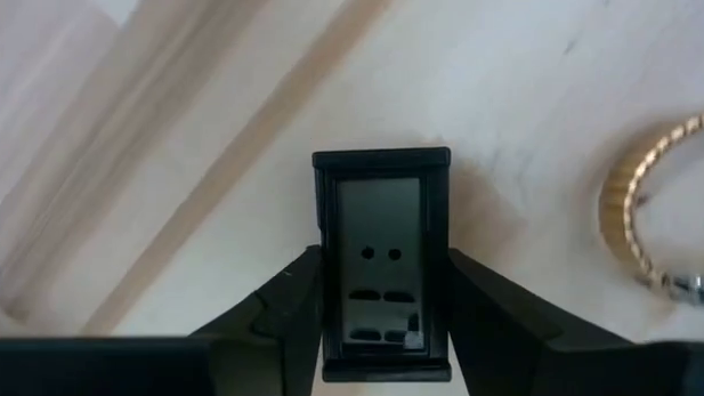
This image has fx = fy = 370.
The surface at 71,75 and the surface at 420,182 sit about 10.1 centimetres from each other.
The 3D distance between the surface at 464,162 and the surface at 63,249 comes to 12.4 centimetres.
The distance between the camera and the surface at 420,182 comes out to 9.6 centimetres.
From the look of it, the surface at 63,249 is 11.3 centimetres from the camera.
